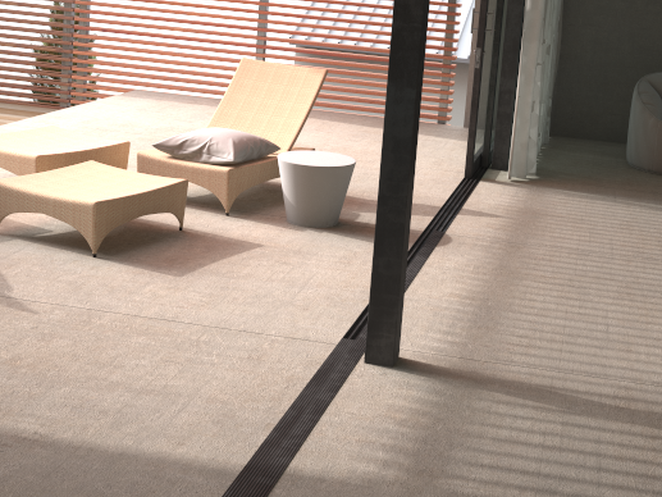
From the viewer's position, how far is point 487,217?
7.31 m

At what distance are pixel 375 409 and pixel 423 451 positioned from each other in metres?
0.37

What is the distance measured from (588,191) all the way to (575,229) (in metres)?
1.25

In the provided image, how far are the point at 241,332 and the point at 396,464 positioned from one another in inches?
54.0

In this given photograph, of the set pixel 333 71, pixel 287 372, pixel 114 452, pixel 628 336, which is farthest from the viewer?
pixel 333 71

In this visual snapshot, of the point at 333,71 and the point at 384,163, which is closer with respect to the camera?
the point at 384,163

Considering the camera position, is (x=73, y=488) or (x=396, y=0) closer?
(x=73, y=488)

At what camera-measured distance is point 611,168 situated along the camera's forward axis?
364 inches

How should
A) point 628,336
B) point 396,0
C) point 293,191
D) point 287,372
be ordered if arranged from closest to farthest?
point 396,0, point 287,372, point 628,336, point 293,191

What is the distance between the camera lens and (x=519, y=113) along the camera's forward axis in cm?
838

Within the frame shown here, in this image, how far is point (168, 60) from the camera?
11.6m

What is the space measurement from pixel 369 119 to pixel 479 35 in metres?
2.87

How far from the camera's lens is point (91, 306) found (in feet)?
17.3

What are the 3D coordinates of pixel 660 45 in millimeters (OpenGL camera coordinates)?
(3061, 1871, -10192)

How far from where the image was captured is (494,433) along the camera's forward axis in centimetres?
416

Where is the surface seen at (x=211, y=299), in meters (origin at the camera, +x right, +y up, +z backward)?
(-0.55, -0.23, -5.48)

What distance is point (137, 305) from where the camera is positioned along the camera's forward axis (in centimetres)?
534

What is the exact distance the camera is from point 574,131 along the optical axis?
34.8 ft

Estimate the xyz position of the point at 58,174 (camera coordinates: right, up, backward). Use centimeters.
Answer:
(-152, 42, -652)

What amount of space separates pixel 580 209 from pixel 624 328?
8.08ft

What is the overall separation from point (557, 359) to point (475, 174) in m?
3.82

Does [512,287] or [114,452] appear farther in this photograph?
[512,287]

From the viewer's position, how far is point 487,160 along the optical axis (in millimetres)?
8866
